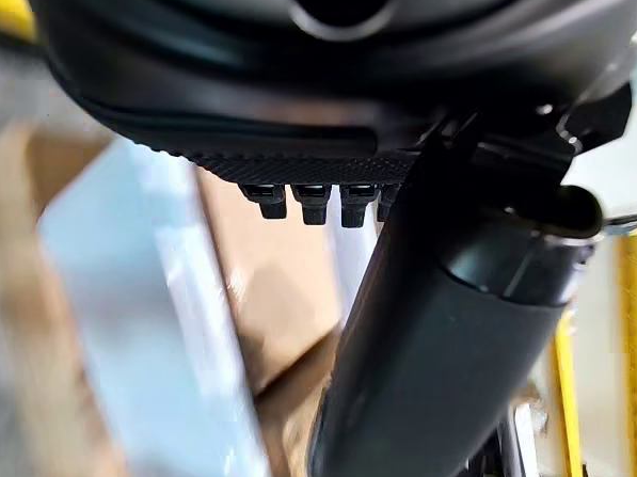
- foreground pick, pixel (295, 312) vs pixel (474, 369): Pixel (474, 369).
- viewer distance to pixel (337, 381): 7.6 centimetres.
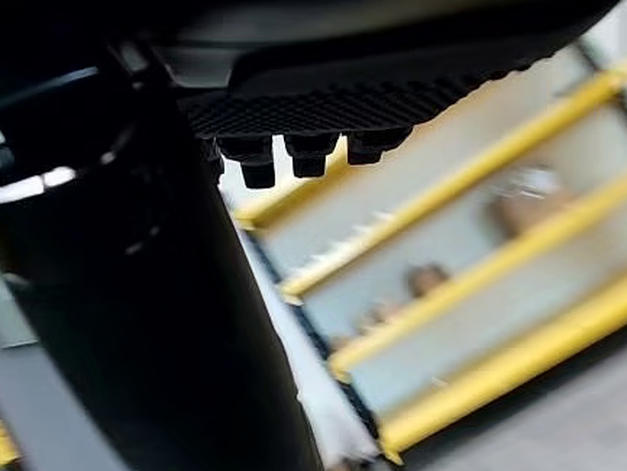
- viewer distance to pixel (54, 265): 4.8 centimetres.
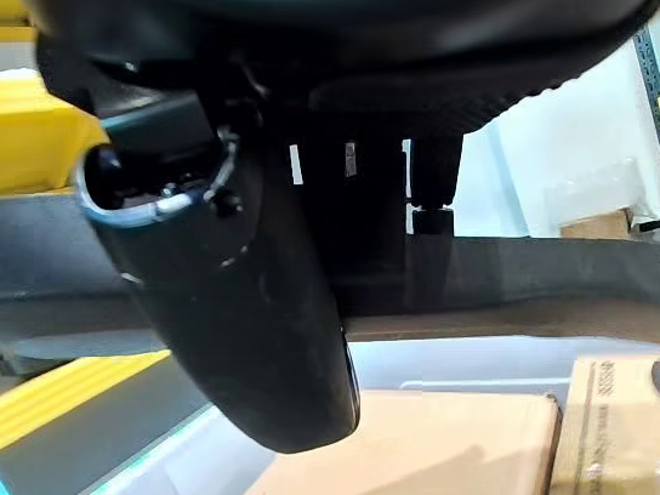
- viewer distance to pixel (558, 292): 9.0 centimetres.
